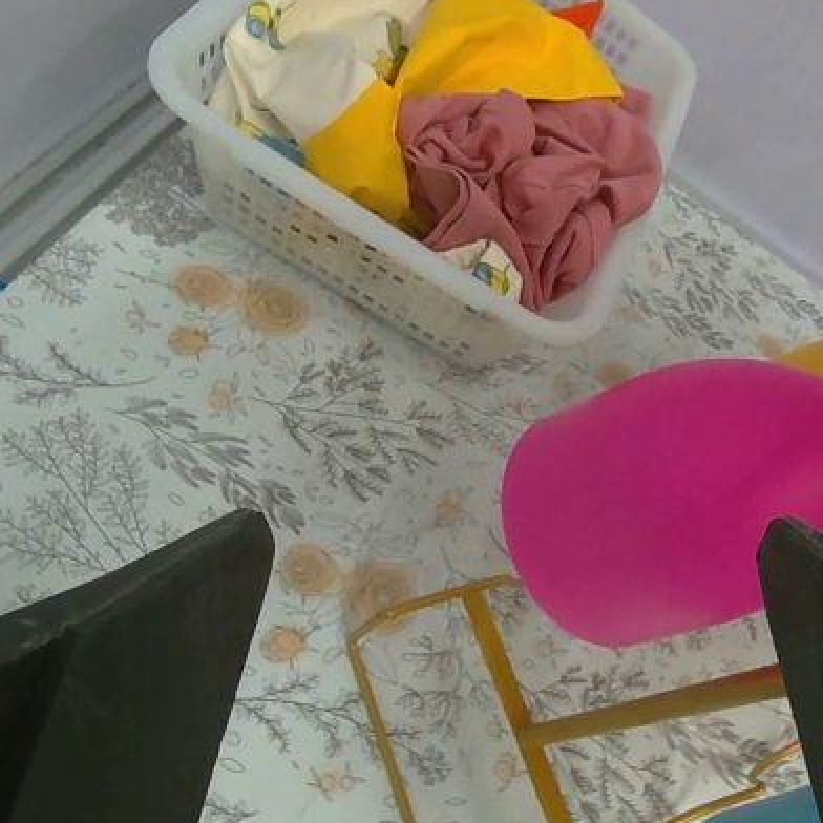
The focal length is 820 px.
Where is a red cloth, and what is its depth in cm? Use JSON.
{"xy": [542, 179], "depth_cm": 47.0}
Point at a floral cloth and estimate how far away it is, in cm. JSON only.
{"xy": [158, 381], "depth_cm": 42.5}
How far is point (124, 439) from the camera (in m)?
0.403
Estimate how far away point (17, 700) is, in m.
0.078
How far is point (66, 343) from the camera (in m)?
0.411
